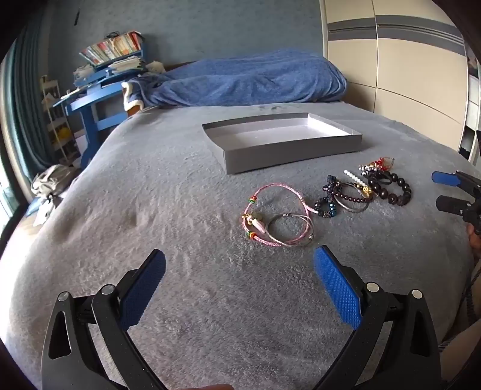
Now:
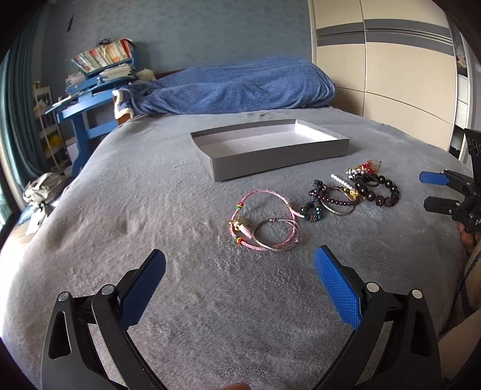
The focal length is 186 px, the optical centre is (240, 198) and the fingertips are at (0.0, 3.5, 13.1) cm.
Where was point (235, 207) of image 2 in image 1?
[248, 200]
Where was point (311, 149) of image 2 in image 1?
[324, 144]
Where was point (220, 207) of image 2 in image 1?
[232, 200]
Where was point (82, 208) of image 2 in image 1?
[90, 200]
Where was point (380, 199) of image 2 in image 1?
[393, 197]
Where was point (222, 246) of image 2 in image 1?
[235, 241]
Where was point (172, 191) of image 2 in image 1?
[183, 183]
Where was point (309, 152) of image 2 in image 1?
[322, 147]
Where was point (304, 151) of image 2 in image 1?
[317, 146]
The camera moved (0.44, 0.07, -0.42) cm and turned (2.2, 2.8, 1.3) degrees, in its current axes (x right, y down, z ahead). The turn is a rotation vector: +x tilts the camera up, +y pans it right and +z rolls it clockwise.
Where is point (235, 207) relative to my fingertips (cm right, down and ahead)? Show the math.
Same point in image 1: (248, 200)
Lens distortion: small
With the camera's turn undone = (248, 200) rotated by (-2.2, -2.8, -1.3) degrees = (239, 207)
Disparity in x = 239 - 235 = 4 px, too small to triangulate
Depth ≈ 21.4 cm
Right of the camera = (x - centre x) * depth / focal length = (235 - 240) * 21.4 / 186 = -0.6 cm
Down from the camera = (y - centre y) * depth / focal length = (207 - 198) * 21.4 / 186 = 1.0 cm
Offset = (right, down, depth) - fingertips = (-0.6, 1.0, 21.4) - (0.0, 3.5, 13.1) = (-0.6, -2.5, 8.3) cm
Would the fingertips close on that exact spot? no
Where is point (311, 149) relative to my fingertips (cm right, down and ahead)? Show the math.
Same point in image 1: (324, 144)
Lens distortion: too large to triangulate
Depth ≈ 29.1 cm
Right of the camera ≈ 12.1 cm
Down from the camera ≈ -8.3 cm
Offset = (right, down, depth) - fingertips = (12.1, -8.3, 29.1) - (0.0, 3.5, 13.1) = (12.1, -11.8, 16.0) cm
Would the fingertips close on that exact spot? no
